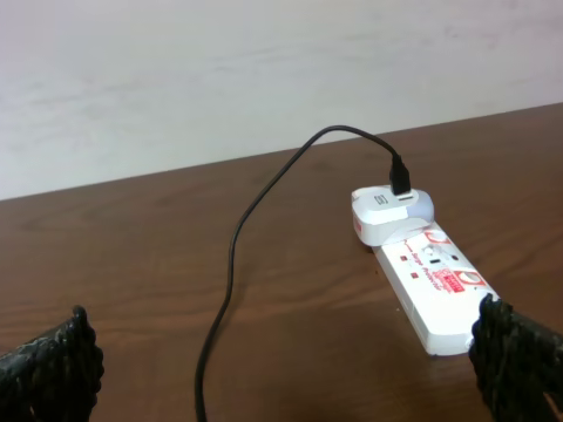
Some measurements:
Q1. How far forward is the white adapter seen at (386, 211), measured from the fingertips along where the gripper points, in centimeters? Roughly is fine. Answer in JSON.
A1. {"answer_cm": 23}

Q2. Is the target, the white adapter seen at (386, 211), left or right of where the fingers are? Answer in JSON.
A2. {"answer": "right"}

